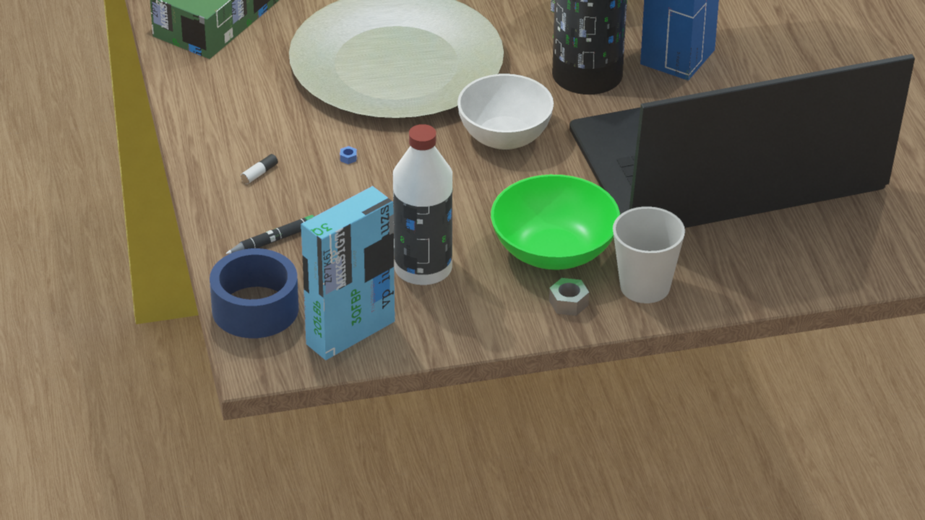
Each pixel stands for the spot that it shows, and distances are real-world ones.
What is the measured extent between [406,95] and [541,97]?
17.3cm

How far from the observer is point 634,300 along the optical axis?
3.096 meters

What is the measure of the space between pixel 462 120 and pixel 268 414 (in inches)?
37.27

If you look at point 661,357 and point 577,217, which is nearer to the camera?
point 577,217

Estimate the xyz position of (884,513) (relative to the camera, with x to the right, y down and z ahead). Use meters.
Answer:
(0.605, 0.363, 3.945)

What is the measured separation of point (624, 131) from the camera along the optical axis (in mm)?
3312

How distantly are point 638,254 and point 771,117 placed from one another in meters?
0.227

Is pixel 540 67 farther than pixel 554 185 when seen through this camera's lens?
Yes

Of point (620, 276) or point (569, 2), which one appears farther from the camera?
point (569, 2)

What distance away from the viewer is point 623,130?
3.314 m

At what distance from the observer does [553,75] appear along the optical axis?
3.411 metres

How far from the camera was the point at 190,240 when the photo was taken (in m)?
3.174

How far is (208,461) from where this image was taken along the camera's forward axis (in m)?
4.016

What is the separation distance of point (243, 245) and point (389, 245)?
0.233 meters

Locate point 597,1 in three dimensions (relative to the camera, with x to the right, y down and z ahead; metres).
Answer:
(0.161, -0.310, 3.296)

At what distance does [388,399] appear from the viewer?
13.509 ft

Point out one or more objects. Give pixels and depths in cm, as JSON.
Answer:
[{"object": "cup", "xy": [647, 252], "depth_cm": 303.1}, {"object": "nut", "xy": [569, 290], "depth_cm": 309.7}]

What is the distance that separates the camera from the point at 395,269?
10.272 feet
